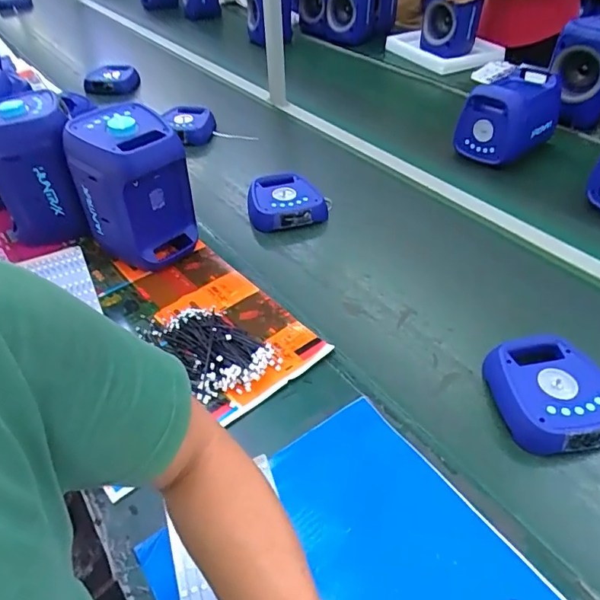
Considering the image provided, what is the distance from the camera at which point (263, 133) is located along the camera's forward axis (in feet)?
4.220

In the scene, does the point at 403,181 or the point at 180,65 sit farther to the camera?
the point at 180,65

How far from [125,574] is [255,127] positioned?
1097mm

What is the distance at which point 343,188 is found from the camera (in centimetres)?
115.7

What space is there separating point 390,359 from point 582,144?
0.801m

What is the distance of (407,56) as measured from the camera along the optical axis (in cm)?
142.0

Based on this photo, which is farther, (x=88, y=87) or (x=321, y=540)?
(x=88, y=87)

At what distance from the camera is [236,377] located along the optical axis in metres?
0.687

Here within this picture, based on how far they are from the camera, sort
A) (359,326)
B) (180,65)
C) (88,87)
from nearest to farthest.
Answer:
1. (359,326)
2. (88,87)
3. (180,65)

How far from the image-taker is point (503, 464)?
616mm

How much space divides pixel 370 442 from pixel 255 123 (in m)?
0.985

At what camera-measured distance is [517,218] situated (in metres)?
0.994

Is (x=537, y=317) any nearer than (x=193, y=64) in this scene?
Yes

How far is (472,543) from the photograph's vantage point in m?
0.544

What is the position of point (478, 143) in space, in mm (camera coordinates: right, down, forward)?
(401, -352, 1093)

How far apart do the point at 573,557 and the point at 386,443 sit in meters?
0.232

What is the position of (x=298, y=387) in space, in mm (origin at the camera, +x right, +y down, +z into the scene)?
(-2, 127, 705)

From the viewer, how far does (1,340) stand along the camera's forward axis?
0.217m

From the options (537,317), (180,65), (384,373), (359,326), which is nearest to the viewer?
(384,373)

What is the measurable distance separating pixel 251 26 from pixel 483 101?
2.939ft

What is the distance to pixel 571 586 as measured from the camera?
0.513 m

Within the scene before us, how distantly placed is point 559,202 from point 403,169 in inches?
13.28

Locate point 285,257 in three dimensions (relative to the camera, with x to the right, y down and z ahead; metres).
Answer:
(-0.028, -0.080, 0.921)
